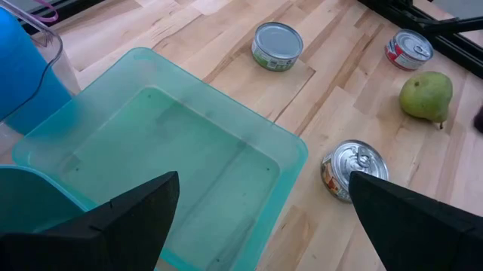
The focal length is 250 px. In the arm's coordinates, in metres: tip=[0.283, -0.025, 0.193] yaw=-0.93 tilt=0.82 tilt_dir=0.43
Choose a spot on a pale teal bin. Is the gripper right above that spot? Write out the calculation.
Pale teal bin: pixel (160, 124)
Where the gripper would land: (215, 228)
Gap right in the picture ≈ -0.083 m
Gap up in the picture ≈ 0.134 m
Picture right, in the arm's axes = (cos(yaw), sin(yaw)) = (cos(-0.93), sin(-0.93)) = (0.598, -0.802)
Picture up, in the arm's axes = (-sin(yaw), cos(yaw)) = (0.802, 0.598)
Move = gap right × picture right + gap up × picture up = -0.083 × (0.598, -0.802) + 0.134 × (0.802, 0.598) = (0.058, 0.147) m
New position = tip + move = (0.283, -0.025) + (0.058, 0.147) = (0.341, 0.122) m
Length of the move = √(0.058² + 0.147²) = 0.158 m
Lined up (within 0.02 m)? 0.158 ≥ 0.02, so no
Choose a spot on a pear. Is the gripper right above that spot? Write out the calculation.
Pear: pixel (426, 91)
Where the gripper would land: (215, 228)
Gap right in the picture ≈ 0.333 m
Gap up in the picture ≈ 0.212 m
Picture right, in the arm's axes = (cos(yaw), sin(yaw)) = (cos(-0.93), sin(-0.93)) = (0.598, -0.802)
Picture up, in the arm's axes = (-sin(yaw), cos(yaw)) = (0.802, 0.598)
Move = gap right × picture right + gap up × picture up = 0.333 × (0.598, -0.802) + 0.212 × (0.802, 0.598) = (0.369, -0.140) m
New position = tip + move = (0.283, -0.025) + (0.369, -0.140) = (0.652, -0.165) m
Length of the move = √(0.369² + (-0.140)²) = 0.395 m
Lined up (within 0.02 m)? 0.395 ≥ 0.02, so no
